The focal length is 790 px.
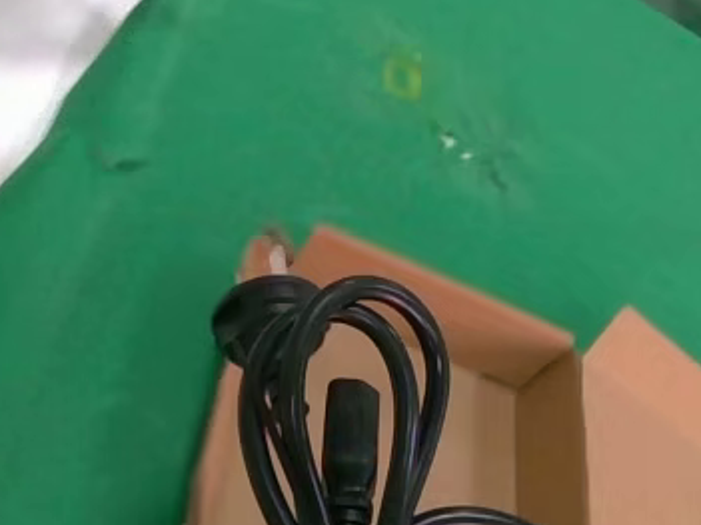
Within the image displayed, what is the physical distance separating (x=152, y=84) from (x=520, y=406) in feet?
0.968

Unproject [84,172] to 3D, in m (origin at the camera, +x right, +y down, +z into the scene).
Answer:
(-0.143, -0.048, 0.418)

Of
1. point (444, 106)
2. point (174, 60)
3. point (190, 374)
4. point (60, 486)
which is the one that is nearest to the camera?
point (60, 486)

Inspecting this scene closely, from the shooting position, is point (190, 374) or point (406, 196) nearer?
point (190, 374)

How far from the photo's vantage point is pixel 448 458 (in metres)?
0.449

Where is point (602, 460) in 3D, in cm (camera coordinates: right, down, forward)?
(14.1, 11.1, 44.0)

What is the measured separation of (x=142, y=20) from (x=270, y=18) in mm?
125

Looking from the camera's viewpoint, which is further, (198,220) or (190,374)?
(198,220)

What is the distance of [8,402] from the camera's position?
0.346 metres

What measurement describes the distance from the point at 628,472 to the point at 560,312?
0.140m

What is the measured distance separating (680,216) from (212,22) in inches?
16.98

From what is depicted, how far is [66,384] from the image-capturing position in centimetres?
36.4

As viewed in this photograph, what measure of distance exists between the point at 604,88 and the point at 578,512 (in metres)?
0.464

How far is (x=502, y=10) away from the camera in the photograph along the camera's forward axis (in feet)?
2.434

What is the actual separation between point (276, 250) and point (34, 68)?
188mm

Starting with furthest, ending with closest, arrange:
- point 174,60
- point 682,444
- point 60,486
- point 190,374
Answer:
point 682,444 > point 174,60 > point 190,374 > point 60,486

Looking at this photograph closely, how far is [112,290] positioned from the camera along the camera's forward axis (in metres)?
0.403

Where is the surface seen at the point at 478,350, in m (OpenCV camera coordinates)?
(0.077, 0.054, 0.479)

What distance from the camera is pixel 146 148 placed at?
446 mm

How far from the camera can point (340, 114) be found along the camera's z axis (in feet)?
1.851

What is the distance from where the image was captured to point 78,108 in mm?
436

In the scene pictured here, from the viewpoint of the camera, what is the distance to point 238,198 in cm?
47.8
